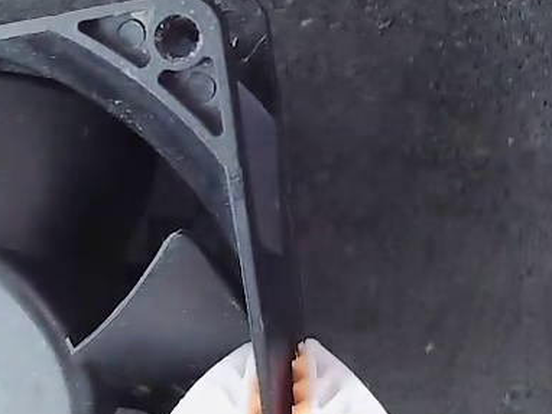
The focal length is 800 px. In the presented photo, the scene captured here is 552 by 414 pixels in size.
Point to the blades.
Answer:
(32, 181)

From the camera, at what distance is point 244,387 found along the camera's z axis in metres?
0.130

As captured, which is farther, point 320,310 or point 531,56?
point 320,310

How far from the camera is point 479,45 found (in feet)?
0.414

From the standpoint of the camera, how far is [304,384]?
0.431 ft

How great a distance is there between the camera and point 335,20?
0.128 m

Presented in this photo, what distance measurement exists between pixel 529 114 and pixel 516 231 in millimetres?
22

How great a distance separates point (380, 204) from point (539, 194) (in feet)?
0.094

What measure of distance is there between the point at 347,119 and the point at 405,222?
0.070ft

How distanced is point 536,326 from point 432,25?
0.197 ft

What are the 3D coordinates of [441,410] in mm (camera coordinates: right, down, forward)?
(33, 40, 152)

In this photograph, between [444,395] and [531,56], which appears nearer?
[531,56]

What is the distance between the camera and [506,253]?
0.139 metres

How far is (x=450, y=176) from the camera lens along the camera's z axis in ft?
0.443

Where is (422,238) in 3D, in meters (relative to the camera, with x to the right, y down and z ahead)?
(0.026, 0.006, 0.140)

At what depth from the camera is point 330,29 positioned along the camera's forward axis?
129 mm

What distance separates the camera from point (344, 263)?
0.144m
